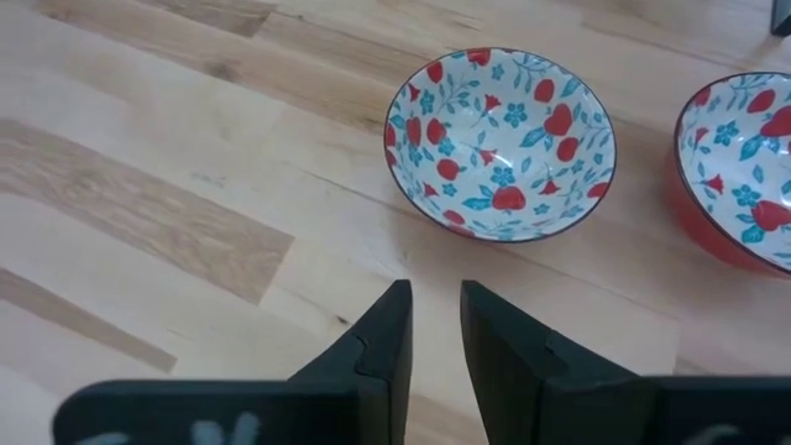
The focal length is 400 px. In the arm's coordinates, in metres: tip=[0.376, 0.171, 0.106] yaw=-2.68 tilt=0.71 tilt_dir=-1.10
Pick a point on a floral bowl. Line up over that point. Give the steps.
Floral bowl: pixel (501, 141)
Spot straight below the gripper: (416, 334)
Offset right in the picture: about 0.054 m
Offset up in the picture: about 0.118 m
Picture right, in the arm's axes = (cos(yaw), sin(yaw)) = (cos(-2.68), sin(-2.68)) = (-0.895, -0.445)
Picture up, in the arm's axes = (-sin(yaw), cos(yaw)) = (0.445, -0.895)
Move = offset right * picture right + offset up * picture up = 0.054 * (-0.895, -0.445) + 0.118 * (0.445, -0.895) = (0.004, -0.130) m
New position = tip + move = (0.376, 0.171) + (0.004, -0.130) = (0.380, 0.041) m
Length of the move = sqrt(0.004^2 + (-0.130)^2) = 0.130 m
Lined up before moving (within 0.02 m)? 0.130 >= 0.02, so no
